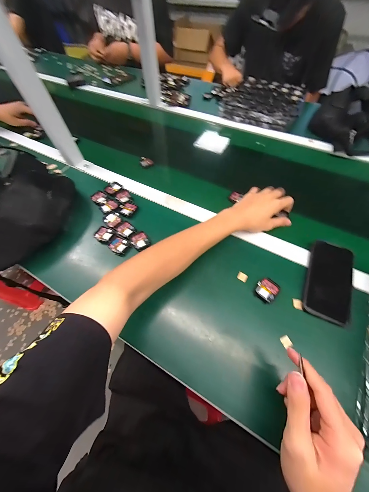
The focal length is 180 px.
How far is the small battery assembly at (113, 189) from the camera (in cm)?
50.8
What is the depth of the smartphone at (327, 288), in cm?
35.6
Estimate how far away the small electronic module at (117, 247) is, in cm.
41.3
